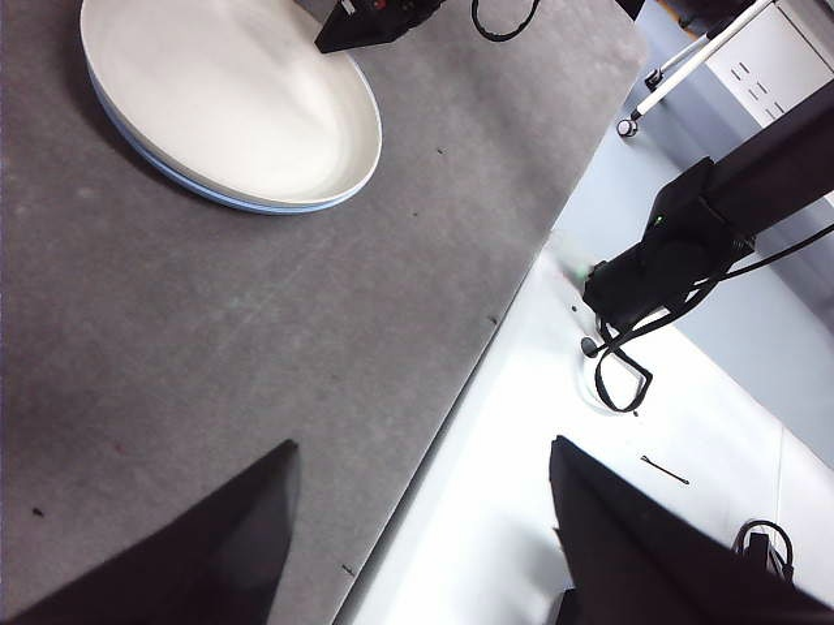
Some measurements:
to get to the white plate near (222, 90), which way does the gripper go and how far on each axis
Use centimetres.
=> 14.5 cm to the left, then 7.2 cm up, then 34.1 cm forward
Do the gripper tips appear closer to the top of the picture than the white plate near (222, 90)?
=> no
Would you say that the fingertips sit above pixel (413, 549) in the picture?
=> yes
